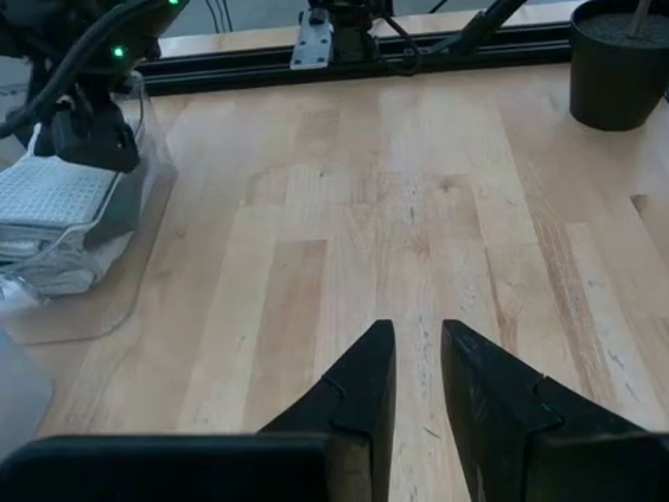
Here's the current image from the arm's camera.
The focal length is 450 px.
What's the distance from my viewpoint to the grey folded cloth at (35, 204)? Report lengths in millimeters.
Looking through the camera, the grey folded cloth at (35, 204) is about 367 mm away.
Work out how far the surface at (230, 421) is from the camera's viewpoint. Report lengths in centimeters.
From where the picture was taken, the surface at (230, 421) is about 32 cm away.
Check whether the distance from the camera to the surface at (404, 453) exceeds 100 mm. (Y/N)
Y
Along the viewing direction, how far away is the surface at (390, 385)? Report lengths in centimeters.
The estimated depth of the surface at (390, 385) from the camera is 8 cm.
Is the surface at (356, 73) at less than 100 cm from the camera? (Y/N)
Y
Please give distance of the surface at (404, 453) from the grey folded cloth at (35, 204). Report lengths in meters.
The distance from the surface at (404, 453) to the grey folded cloth at (35, 204) is 0.33 m.
